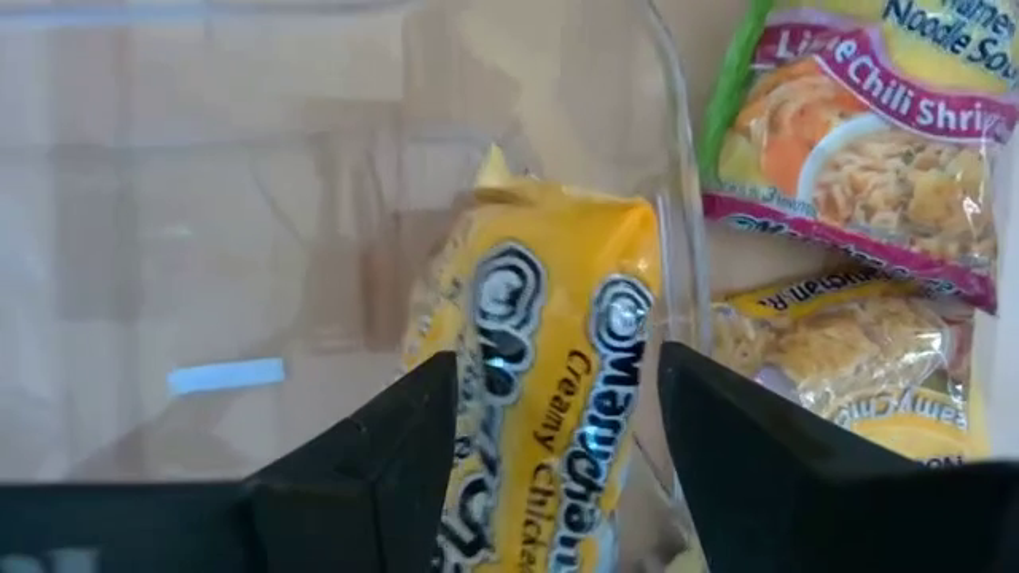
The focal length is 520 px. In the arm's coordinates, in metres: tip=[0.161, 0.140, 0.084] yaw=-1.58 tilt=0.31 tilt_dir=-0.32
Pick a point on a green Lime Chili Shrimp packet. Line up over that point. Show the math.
Green Lime Chili Shrimp packet: at (868, 145)
Going straight down, the gripper lands at: (560, 372)
Error right in the image: about 0.106 m
Error up in the image: about 0.059 m
Image right, in the arm's axes = (cos(yaw), sin(yaw)) = (cos(-1.58), sin(-1.58)) = (-0.009, -1.000)
Image up, in the arm's axes = (-sin(yaw), cos(yaw)) = (1.000, -0.009)
Move = error right * image right + error up * image up = 0.106 * (-0.009, -1.000) + 0.059 * (1.000, -0.009) = (0.058, -0.107) m
Target = tip + move = (0.161, 0.140) + (0.058, -0.107) = (0.219, 0.033) m
Length of the move = sqrt(0.058^2 + (-0.107)^2) = 0.122 m
Already lined up (within 0.02 m)? 0.122 >= 0.02, so no
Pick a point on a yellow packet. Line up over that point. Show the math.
Yellow packet: at (550, 366)
Going straight down, the gripper lands at: (560, 372)
Error right in the image: about -0.004 m
Error up in the image: about 0.005 m
Image right, in the arm's axes = (cos(yaw), sin(yaw)) = (cos(-1.58), sin(-1.58)) = (-0.009, -1.000)
Image up, in the arm's axes = (-sin(yaw), cos(yaw)) = (1.000, -0.009)
Move = error right * image right + error up * image up = -0.004 * (-0.009, -1.000) + 0.005 * (1.000, -0.009) = (0.005, 0.004) m
Target = tip + move = (0.161, 0.140) + (0.005, 0.004) = (0.166, 0.144) m
Length of the move = sqrt(0.005^2 + 0.004^2) = 0.006 m
Already lined up (within 0.02 m)? 0.006 < 0.02, so yes
